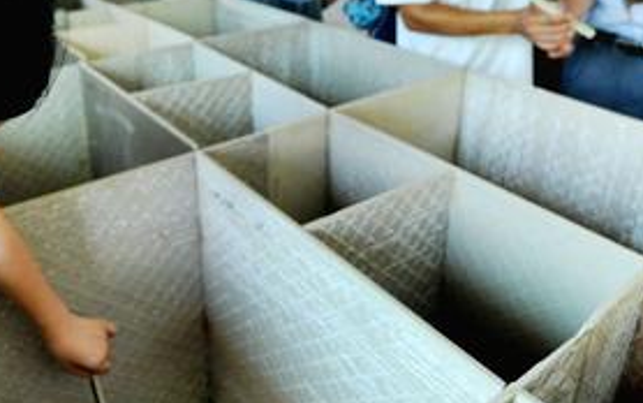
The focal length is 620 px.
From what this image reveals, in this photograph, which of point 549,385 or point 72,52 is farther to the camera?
point 72,52

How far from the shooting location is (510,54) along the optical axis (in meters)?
1.71

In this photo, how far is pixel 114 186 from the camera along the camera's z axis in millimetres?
1028

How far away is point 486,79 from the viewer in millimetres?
1444

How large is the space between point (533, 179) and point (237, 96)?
29.5 inches

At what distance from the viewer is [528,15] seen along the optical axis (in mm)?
1423

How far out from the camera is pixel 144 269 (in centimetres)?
115

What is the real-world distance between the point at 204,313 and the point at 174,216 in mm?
247

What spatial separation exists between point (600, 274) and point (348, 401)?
41 centimetres

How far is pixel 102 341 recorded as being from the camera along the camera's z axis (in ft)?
3.22

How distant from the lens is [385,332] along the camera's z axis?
0.79m

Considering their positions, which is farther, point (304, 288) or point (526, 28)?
point (526, 28)

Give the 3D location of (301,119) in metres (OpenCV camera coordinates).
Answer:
(-0.04, -0.18, 1.30)

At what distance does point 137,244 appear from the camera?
1.12m

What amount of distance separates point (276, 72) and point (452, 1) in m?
0.62

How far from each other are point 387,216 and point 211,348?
0.51 m

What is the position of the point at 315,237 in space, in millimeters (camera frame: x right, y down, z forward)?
(-11, 51, 965)

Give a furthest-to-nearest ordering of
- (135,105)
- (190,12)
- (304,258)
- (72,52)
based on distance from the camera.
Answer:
(190,12)
(72,52)
(135,105)
(304,258)

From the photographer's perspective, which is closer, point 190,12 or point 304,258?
point 304,258

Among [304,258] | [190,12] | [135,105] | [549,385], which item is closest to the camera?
[549,385]

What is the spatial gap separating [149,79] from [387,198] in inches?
40.2

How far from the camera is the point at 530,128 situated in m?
1.37

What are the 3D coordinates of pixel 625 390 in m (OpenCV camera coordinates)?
(0.45, 0.27, 0.97)
